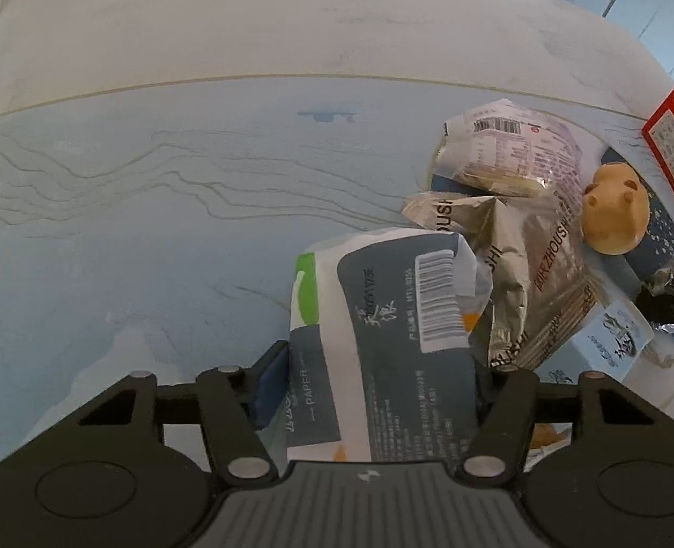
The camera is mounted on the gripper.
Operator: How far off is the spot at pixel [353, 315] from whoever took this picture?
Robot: about 12.3 cm
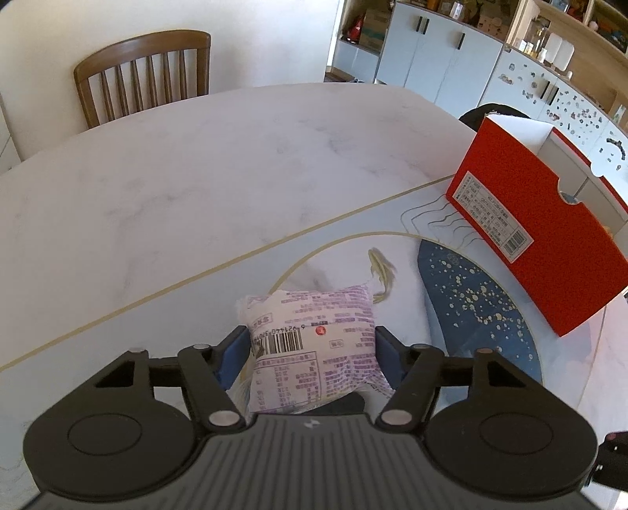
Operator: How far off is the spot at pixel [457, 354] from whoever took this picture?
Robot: about 19.0 cm
